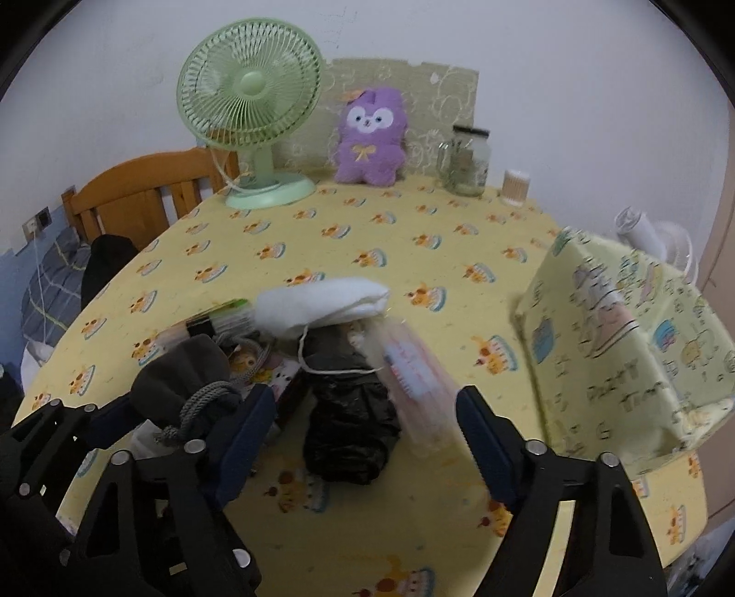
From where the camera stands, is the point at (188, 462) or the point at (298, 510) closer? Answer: the point at (188, 462)
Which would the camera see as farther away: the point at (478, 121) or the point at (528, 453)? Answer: the point at (478, 121)
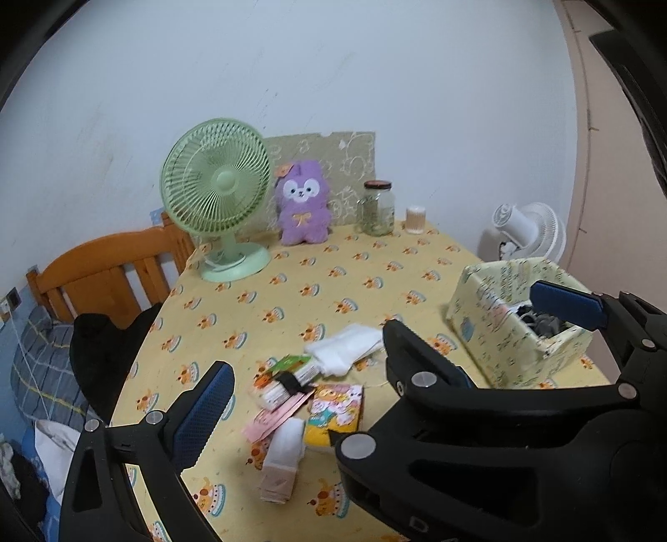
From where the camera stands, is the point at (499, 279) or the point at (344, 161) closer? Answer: the point at (499, 279)
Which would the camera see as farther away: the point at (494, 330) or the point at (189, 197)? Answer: the point at (189, 197)
